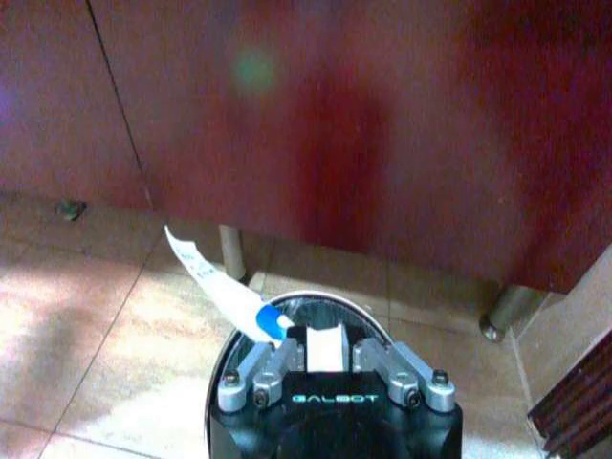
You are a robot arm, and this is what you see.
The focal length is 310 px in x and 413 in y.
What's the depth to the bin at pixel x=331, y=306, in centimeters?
44.4 centimeters
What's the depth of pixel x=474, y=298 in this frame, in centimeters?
76.9 centimeters
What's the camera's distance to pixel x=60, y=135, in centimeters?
52.1 centimeters
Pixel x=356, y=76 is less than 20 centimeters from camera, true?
no
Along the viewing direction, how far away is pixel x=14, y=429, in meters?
0.584 meters
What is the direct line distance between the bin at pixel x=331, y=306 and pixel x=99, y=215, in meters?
0.751 meters
